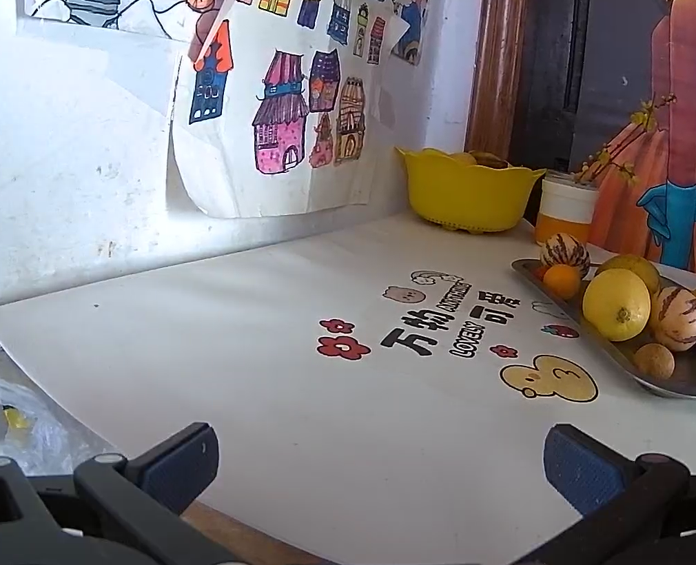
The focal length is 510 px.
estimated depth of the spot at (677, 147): 33.6 in
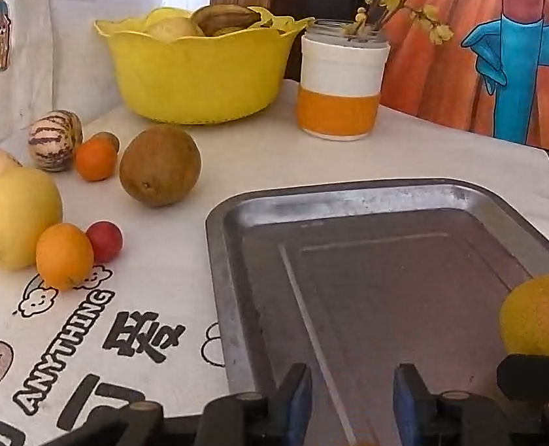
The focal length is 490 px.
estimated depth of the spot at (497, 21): 26.5 in
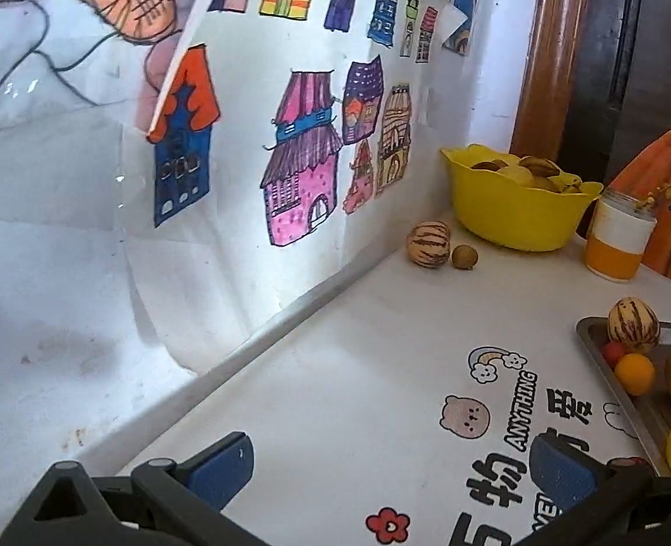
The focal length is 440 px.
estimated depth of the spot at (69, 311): 6.2 in
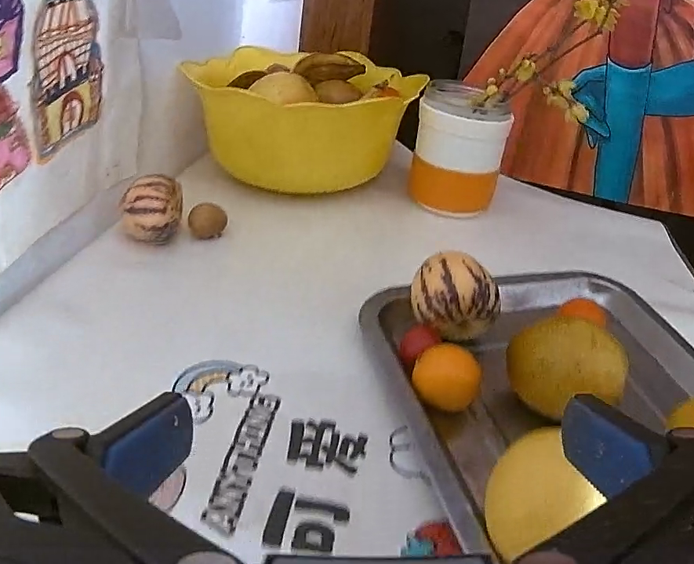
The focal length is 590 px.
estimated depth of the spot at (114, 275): 14.4 in
